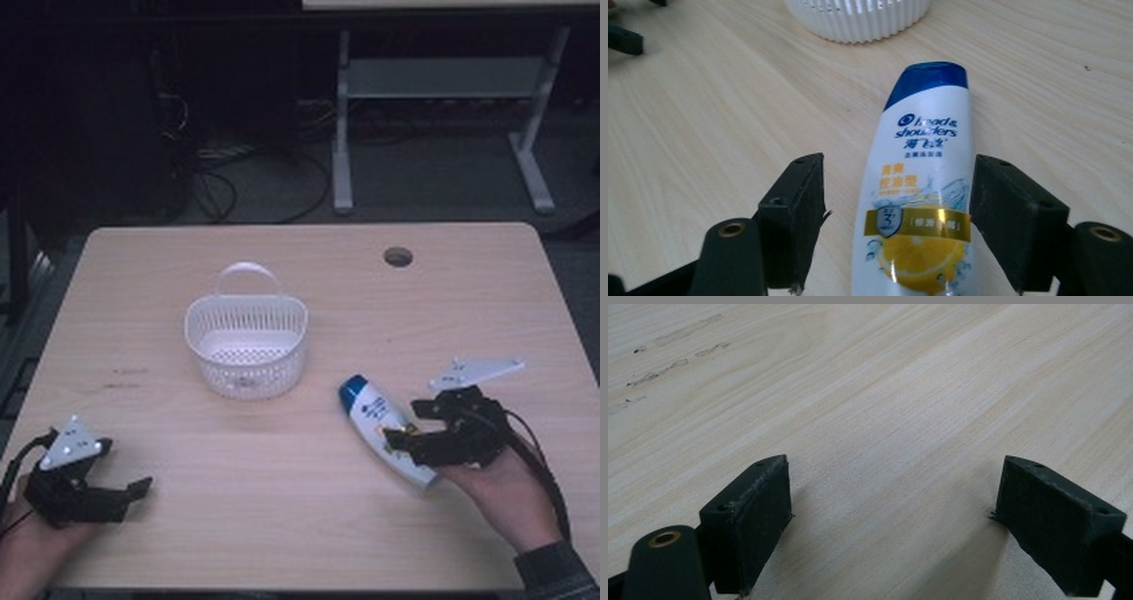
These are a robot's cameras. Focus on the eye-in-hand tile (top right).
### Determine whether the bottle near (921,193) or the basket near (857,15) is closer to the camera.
the bottle

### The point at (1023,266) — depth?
2.9 inches

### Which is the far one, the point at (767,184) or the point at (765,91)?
the point at (765,91)

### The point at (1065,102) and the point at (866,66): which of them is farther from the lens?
the point at (866,66)

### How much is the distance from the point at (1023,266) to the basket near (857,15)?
8.1 inches

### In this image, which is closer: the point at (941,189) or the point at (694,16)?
the point at (941,189)

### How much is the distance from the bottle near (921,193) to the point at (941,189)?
0.4 inches

